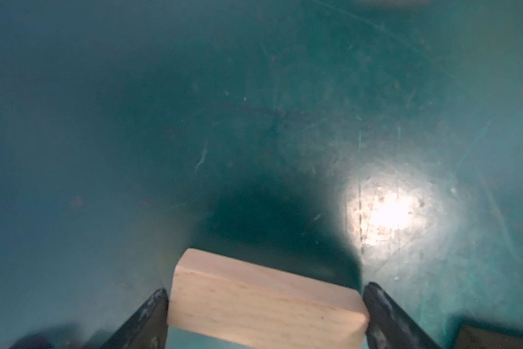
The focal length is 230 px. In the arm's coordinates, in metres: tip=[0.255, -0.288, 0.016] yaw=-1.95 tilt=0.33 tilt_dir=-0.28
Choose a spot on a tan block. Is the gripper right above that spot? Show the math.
Tan block: pixel (261, 308)
Going straight down, the gripper lands at: (263, 292)
Offset right in the picture: about -0.001 m
Offset up in the picture: about 0.004 m
Picture right, in the arm's axes = (cos(yaw), sin(yaw)) = (cos(-1.95), sin(-1.95)) = (-0.370, -0.929)
Picture up, in the arm's axes = (-sin(yaw), cos(yaw)) = (0.929, -0.370)
Move = offset right * picture right + offset up * picture up = -0.001 * (-0.370, -0.929) + 0.004 * (0.929, -0.370) = (0.004, -0.001) m
Target = tip + move = (0.255, -0.288) + (0.004, -0.001) = (0.259, -0.289) m
Distance to move = sqrt(0.004^2 + (-0.001)^2) = 0.004 m
Lined up (within 0.02 m)? 0.004 < 0.02, so yes
